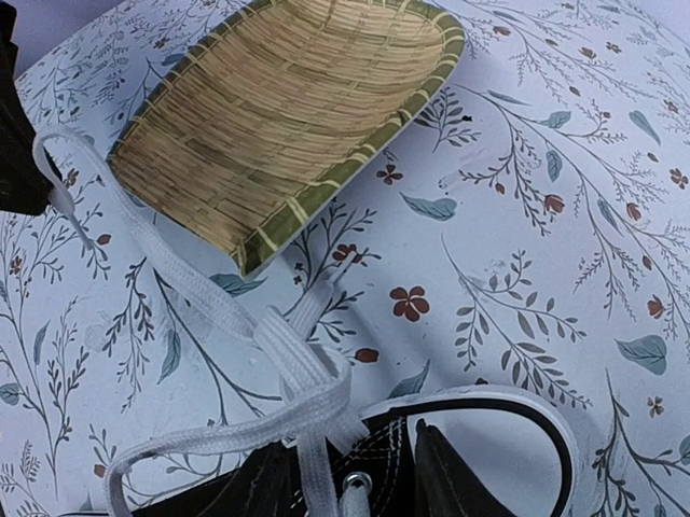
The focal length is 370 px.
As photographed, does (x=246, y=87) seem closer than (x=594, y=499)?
No

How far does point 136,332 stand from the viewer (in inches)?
6.41

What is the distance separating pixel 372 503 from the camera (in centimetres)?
8.8

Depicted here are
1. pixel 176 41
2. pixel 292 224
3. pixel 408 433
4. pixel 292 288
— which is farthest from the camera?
pixel 176 41

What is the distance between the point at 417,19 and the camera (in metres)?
0.201

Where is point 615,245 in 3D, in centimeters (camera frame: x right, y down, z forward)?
(13.8, -0.6, 15.4)

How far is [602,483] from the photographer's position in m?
0.110

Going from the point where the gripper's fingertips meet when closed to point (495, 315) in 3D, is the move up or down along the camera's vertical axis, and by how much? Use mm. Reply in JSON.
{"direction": "up", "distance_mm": 27}

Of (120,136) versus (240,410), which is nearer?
(240,410)

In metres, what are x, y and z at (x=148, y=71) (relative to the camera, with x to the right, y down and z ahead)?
(-0.174, -0.162, 0.262)

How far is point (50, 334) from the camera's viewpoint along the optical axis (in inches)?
6.57

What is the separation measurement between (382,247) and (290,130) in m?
0.082

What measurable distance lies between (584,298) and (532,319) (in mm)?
31

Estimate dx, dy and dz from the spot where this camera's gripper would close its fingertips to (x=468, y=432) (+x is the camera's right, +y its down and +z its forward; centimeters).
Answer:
(3.6, 0.1, 0.6)

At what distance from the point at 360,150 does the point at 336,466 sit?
119mm

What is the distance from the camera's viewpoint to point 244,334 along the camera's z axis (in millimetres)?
156

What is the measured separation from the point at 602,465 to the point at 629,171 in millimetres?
163

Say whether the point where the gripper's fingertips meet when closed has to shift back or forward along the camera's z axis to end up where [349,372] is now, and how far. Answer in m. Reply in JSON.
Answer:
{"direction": "forward", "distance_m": 0.052}

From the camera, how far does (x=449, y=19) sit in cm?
18.7

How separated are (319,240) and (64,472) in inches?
7.48

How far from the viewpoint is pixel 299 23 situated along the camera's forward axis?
0.228m

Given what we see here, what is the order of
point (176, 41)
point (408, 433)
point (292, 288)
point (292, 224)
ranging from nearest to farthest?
1. point (408, 433)
2. point (292, 224)
3. point (292, 288)
4. point (176, 41)

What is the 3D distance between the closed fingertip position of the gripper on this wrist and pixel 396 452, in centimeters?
1.4

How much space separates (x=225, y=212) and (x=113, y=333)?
0.092 meters

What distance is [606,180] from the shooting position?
170 mm

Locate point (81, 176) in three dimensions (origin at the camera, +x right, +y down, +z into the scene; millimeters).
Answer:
(-194, -59, 217)
